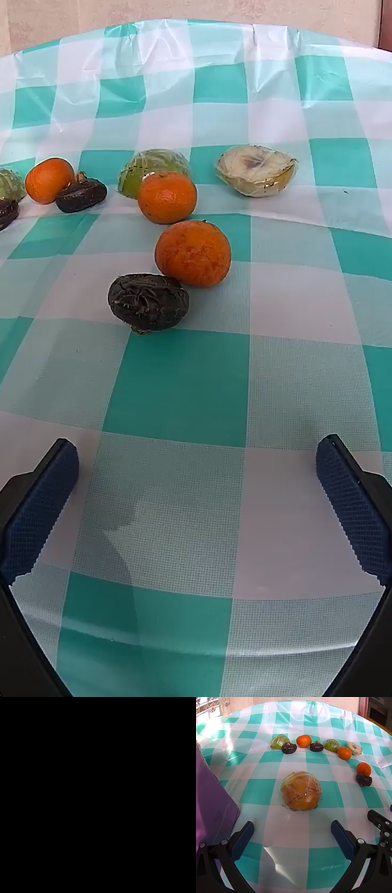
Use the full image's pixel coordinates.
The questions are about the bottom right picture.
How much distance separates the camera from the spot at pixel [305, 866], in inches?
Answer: About 3.2 inches from the camera.
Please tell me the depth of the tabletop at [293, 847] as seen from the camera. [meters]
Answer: About 0.097 meters.
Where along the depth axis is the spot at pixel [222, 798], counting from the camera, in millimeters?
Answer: About 84 millimeters.
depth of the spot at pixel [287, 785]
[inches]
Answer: 4.8 inches.
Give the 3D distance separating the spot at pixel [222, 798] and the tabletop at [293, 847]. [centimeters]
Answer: roughly 10.2 centimeters
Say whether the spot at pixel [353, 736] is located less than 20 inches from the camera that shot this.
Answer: Yes.
